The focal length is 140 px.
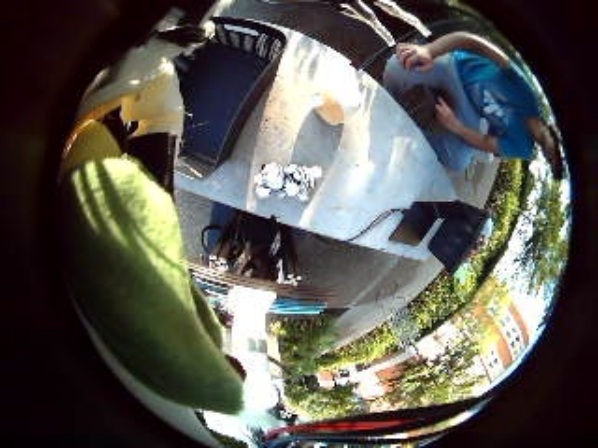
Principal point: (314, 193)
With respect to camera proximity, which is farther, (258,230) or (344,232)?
(258,230)

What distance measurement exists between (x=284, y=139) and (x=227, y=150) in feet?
0.536

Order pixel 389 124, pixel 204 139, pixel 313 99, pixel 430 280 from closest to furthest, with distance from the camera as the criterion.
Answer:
pixel 313 99 < pixel 204 139 < pixel 389 124 < pixel 430 280

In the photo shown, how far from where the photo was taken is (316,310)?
0.488 metres

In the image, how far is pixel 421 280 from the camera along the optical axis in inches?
102.13

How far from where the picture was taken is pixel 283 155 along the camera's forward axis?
15.41 inches

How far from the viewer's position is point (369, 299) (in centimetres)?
208.6

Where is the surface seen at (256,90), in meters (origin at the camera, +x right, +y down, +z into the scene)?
(-0.115, -0.243, 0.225)

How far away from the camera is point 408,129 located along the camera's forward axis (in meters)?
0.445

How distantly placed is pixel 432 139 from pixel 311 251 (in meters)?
1.263

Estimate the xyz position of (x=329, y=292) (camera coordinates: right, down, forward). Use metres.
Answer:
(0.067, 0.324, 0.490)

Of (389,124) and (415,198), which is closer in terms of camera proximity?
(389,124)

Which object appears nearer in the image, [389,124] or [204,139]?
[204,139]

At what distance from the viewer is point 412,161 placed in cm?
50.9

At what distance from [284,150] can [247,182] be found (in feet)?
0.485

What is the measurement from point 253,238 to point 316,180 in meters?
0.454

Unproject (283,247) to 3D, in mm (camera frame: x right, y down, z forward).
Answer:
(-116, 158, 540)

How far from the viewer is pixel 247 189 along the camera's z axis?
1.357ft

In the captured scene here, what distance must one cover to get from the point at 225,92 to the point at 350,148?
0.409 meters

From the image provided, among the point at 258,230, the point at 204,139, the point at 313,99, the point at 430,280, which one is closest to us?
the point at 313,99

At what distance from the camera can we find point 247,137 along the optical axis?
0.342m

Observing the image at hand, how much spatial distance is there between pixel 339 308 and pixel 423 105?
2.737 m

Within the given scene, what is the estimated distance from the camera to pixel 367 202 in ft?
1.769
